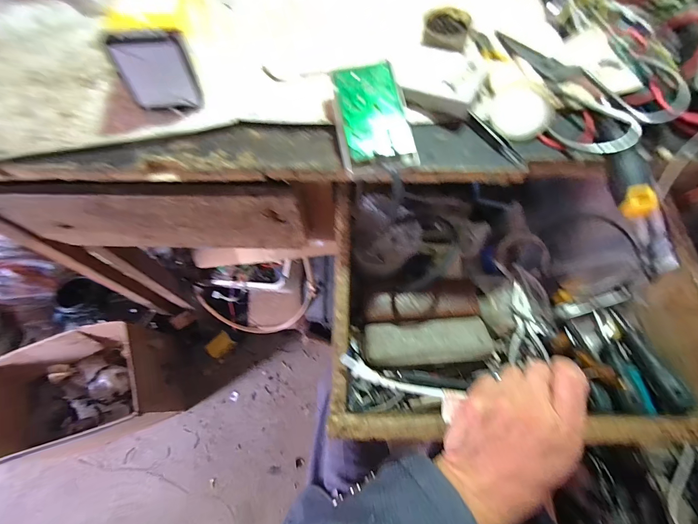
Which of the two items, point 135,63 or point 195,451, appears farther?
point 195,451

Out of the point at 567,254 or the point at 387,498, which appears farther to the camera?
the point at 567,254

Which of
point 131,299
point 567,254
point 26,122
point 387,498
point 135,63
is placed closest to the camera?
point 387,498

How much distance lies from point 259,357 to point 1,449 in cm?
62.5

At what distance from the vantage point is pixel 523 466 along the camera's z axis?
240mm

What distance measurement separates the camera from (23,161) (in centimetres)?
31.4

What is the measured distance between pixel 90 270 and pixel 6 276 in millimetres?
444

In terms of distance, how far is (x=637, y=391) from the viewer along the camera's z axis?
361 millimetres

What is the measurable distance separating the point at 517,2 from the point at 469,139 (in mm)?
214

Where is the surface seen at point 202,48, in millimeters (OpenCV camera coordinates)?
(-158, -229, 349)

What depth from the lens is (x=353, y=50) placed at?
1.194 feet

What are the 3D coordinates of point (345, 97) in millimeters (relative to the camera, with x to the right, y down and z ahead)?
(-4, -152, 300)

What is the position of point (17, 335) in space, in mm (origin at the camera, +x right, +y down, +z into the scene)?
(-1044, 233, 994)

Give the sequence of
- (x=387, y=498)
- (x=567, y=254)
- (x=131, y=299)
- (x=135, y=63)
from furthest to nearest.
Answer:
(x=131, y=299)
(x=567, y=254)
(x=135, y=63)
(x=387, y=498)

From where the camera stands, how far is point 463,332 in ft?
1.294

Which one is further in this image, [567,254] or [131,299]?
[131,299]

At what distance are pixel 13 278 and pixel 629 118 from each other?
139.6 cm

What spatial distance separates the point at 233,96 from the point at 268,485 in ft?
3.142

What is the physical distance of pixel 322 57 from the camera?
14.23 inches

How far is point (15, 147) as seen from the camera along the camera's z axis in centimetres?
31.7

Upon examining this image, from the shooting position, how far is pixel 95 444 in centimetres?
90.7

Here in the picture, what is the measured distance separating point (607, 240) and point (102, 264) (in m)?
0.946

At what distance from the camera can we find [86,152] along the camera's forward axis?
0.313 metres
